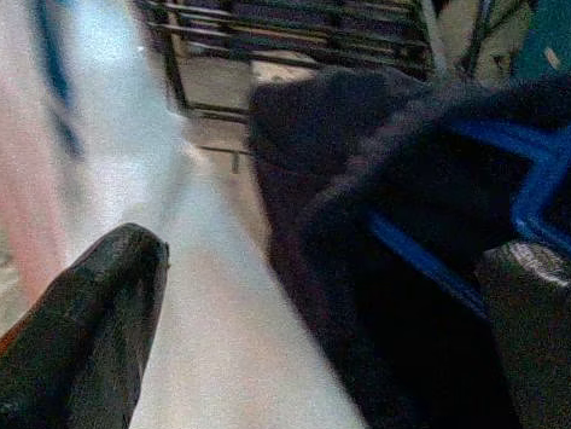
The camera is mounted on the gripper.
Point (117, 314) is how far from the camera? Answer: Point (117, 314) appears at a camera distance of 73 mm.
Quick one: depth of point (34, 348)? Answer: In this image, the depth of point (34, 348) is roughly 61 mm.
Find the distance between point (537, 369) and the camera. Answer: From where the picture was taken, point (537, 369) is about 81 mm away.
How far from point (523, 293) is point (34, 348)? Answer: Measured point to point, point (34, 348) and point (523, 293) are 75 mm apart.
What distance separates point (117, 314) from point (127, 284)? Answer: From point (117, 314) to point (127, 284) it is 6 mm.
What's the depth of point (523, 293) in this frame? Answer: Measured from the camera, point (523, 293) is 81 mm away.
